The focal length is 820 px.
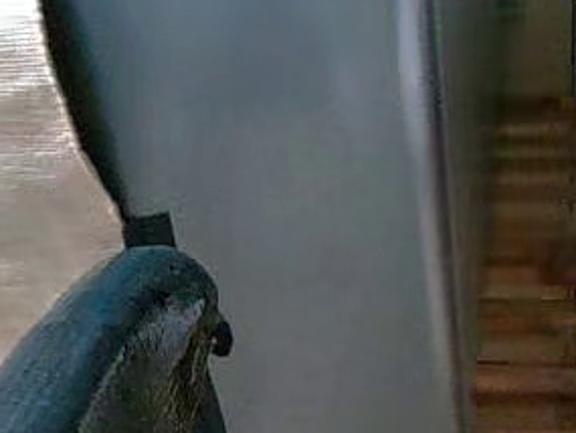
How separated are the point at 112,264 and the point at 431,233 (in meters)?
0.18

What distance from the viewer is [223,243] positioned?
0.884ft

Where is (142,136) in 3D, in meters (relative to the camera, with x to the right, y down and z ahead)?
(-0.042, -0.024, 0.253)

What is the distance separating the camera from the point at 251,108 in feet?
0.80

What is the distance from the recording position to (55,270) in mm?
278

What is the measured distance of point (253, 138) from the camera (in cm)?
24.9

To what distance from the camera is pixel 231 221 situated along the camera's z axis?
0.870 feet

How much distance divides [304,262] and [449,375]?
71 millimetres

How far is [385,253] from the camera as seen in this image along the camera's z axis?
26.6 cm

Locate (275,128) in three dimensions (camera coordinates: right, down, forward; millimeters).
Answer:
(-3, -26, 246)

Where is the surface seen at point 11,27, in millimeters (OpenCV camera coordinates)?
(-75, -52, 239)

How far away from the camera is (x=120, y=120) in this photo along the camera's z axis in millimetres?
251

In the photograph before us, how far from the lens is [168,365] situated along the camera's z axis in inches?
3.43

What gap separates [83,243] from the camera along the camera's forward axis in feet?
0.89

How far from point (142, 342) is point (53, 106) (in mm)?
181
